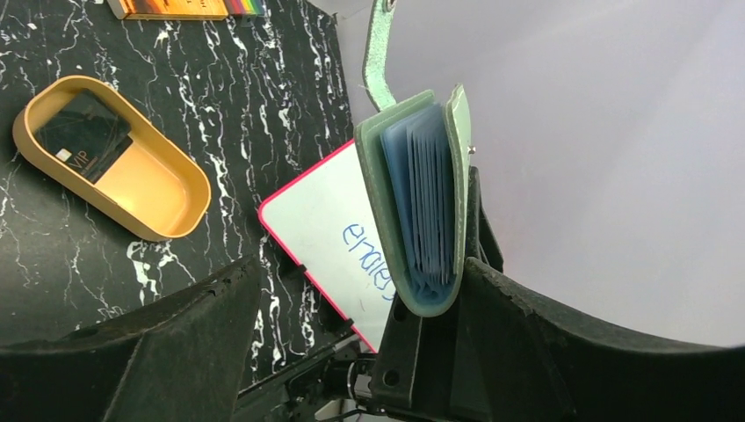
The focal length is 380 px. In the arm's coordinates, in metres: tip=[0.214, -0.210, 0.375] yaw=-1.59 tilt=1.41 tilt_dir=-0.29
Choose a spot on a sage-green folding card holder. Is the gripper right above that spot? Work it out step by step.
Sage-green folding card holder: at (396, 251)
Spot straight below the gripper: (359, 259)
Offset right in the picture: about -0.003 m
Offset up in the picture: about 0.000 m
Picture right, in the arm's axes = (cos(yaw), sin(yaw)) = (cos(-1.59), sin(-1.59)) = (-0.019, -1.000)
Picture up, in the arm's axes = (-sin(yaw), cos(yaw)) = (1.000, -0.019)
Move = offset right * picture right + offset up * picture up = -0.003 * (-0.019, -1.000) + 0.000 * (1.000, -0.019) = (0.000, 0.003) m
Target = tip + move = (0.214, -0.210) + (0.000, 0.003) = (0.214, -0.207) m
Length of the move = sqrt(0.000^2 + 0.003^2) = 0.003 m
Lined up (within 0.02 m)? 0.003 < 0.02, so yes
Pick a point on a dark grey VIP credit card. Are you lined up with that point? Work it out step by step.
Dark grey VIP credit card: at (83, 135)
Spot straight below the gripper: (359, 259)
Offset right in the picture: about 0.002 m
Offset up in the picture: about 0.175 m
Picture right, in the arm's axes = (cos(yaw), sin(yaw)) = (cos(-1.59), sin(-1.59)) = (-0.019, -1.000)
Picture up, in the arm's axes = (-sin(yaw), cos(yaw)) = (1.000, -0.019)
Move = offset right * picture right + offset up * picture up = 0.002 * (-0.019, -1.000) + 0.175 * (1.000, -0.019) = (0.175, -0.005) m
Target = tip + move = (0.214, -0.210) + (0.175, -0.005) = (0.389, -0.215) m
Length of the move = sqrt(0.175^2 + (-0.005)^2) = 0.175 m
Lined up (within 0.02 m)? 0.175 >= 0.02, so no
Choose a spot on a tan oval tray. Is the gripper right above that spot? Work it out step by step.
Tan oval tray: at (151, 192)
Spot straight below the gripper: (359, 259)
Offset right in the picture: about 0.089 m (measured parallel to the ground, though from here the point appears left of the landing spot)
Offset up in the picture: about 0.151 m
Picture right, in the arm's axes = (cos(yaw), sin(yaw)) = (cos(-1.59), sin(-1.59)) = (-0.019, -1.000)
Picture up, in the arm's axes = (-sin(yaw), cos(yaw)) = (1.000, -0.019)
Move = offset right * picture right + offset up * picture up = 0.089 * (-0.019, -1.000) + 0.151 * (1.000, -0.019) = (0.149, -0.092) m
Target = tip + move = (0.214, -0.210) + (0.149, -0.092) = (0.363, -0.302) m
Length of the move = sqrt(0.149^2 + (-0.092)^2) = 0.175 m
Lined up (within 0.02 m)? 0.175 >= 0.02, so no
